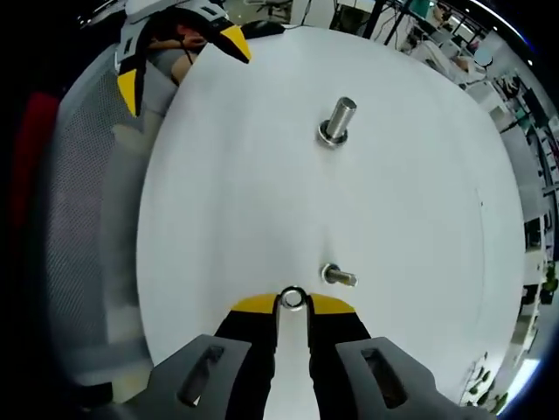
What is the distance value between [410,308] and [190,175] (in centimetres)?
31.4

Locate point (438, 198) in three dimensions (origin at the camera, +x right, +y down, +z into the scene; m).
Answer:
(0.227, -0.024, 0.208)

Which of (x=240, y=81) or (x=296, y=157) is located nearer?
(x=296, y=157)

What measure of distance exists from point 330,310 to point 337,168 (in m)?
0.160

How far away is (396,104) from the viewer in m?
0.240

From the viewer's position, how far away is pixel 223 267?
6.80 inches

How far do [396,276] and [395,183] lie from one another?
116 mm

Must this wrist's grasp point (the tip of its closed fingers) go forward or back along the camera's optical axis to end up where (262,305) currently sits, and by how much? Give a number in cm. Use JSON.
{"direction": "back", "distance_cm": 3.8}

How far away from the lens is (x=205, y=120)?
0.677 ft

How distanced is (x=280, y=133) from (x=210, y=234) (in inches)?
5.51

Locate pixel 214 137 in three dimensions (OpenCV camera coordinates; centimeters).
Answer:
(-8.7, -9.3, 20.1)

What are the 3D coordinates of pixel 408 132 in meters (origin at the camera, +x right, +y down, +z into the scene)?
(0.195, -0.130, 0.227)

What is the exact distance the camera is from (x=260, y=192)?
0.625ft

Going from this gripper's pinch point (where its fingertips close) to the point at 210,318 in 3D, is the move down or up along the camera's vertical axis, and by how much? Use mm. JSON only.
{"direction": "down", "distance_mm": 47}

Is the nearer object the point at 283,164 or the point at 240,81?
the point at 283,164

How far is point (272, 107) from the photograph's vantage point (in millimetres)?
215

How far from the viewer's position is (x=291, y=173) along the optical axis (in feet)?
0.646

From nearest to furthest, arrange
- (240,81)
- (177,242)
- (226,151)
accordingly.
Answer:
1. (177,242)
2. (226,151)
3. (240,81)

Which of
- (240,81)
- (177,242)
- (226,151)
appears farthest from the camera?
(240,81)

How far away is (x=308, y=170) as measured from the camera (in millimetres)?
199

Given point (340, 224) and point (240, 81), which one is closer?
point (340, 224)

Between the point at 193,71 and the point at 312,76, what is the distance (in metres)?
0.215

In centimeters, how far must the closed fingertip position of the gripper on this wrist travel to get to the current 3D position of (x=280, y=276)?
5.0

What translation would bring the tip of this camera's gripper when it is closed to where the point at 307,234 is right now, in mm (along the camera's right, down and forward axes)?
(17, -41, 59)

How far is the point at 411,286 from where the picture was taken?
179mm

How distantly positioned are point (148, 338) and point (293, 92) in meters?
0.386

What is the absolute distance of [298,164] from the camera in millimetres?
200
